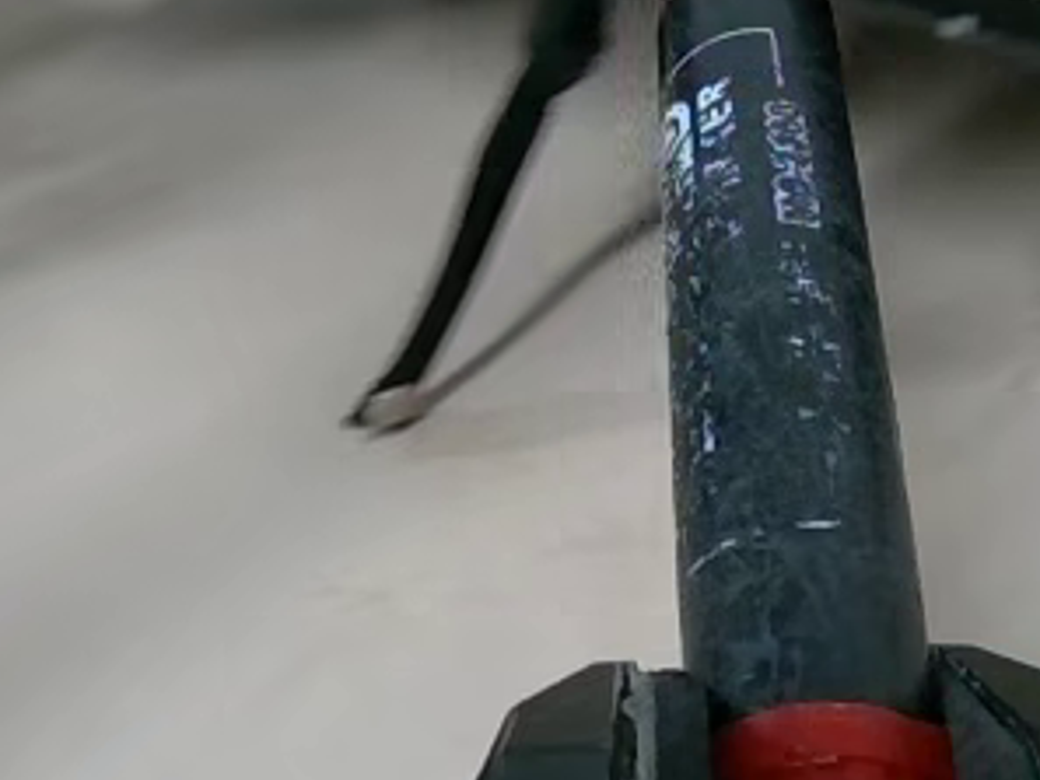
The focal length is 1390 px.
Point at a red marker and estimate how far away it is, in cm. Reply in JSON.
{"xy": [786, 473], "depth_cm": 9.7}
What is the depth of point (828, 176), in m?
0.12
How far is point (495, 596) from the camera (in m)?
0.18
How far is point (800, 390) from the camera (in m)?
0.10
